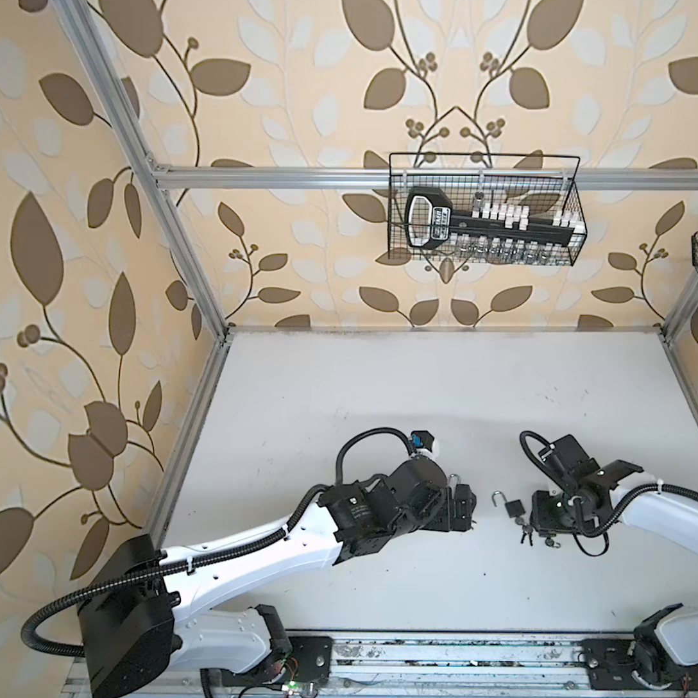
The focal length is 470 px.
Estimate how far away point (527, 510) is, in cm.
91.4
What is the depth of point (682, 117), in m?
0.859
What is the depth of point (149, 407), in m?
0.964
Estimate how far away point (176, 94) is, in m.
0.844
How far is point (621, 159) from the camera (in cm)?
91.7
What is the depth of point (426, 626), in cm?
79.3
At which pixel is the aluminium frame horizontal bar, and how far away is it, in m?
(165, 178), 0.929 m
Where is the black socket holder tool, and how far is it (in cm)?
(509, 231), 83.6 cm
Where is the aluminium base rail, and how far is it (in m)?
(375, 682), 0.739 m
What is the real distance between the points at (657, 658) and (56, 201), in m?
1.108
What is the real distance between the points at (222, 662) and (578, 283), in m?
1.032
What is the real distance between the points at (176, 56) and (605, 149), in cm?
78.4
